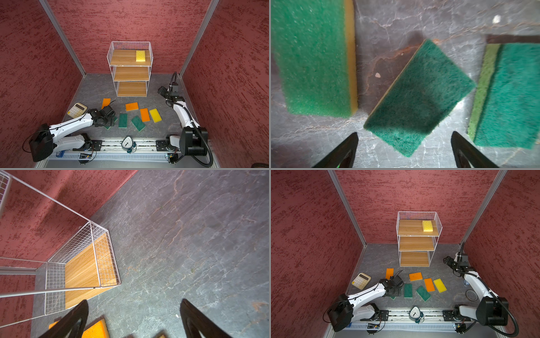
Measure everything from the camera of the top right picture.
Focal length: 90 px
Query: Can you tell me the distance from the gripper's fingers to the tilted green sponge @ (x=419, y=92)?
Result: My estimate: 0.045 meters.
